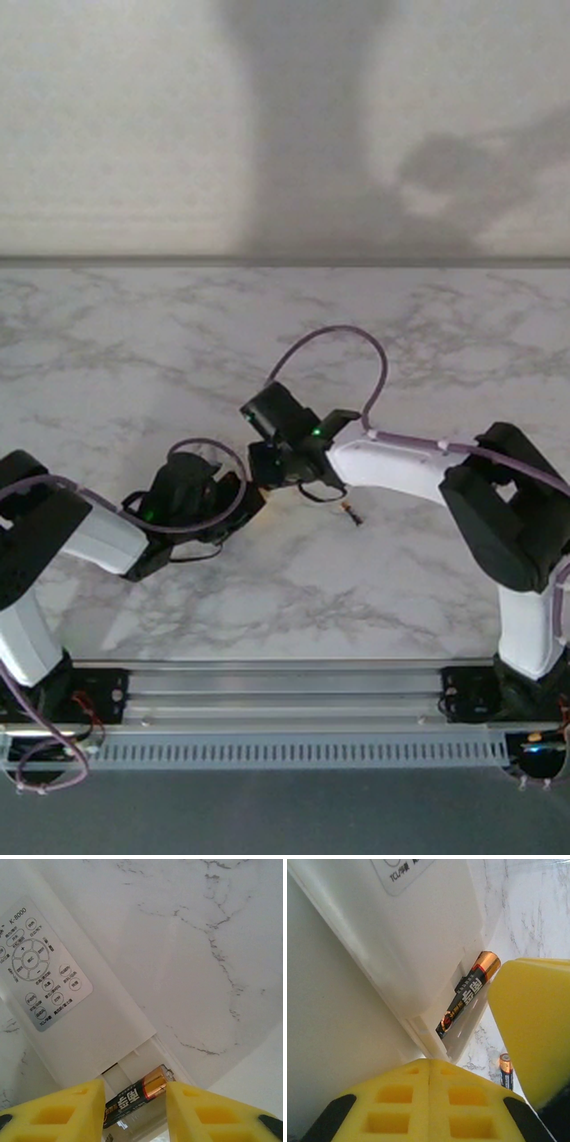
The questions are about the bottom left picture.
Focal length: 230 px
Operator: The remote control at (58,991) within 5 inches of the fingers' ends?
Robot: yes
